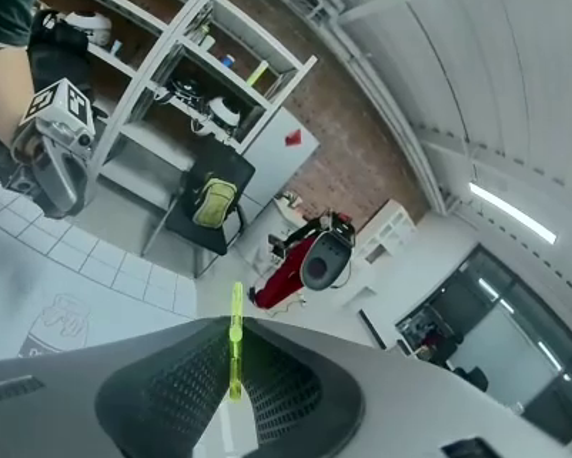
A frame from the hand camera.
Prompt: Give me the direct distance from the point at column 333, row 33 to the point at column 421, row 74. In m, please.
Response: 1.065 m

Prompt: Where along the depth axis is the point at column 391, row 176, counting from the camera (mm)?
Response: 3371 mm

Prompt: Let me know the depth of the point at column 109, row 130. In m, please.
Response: 1.219 m

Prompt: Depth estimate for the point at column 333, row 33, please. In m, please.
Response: 1.692 m

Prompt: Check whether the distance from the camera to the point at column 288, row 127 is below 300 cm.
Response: yes

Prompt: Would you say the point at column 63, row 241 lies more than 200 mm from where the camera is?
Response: yes

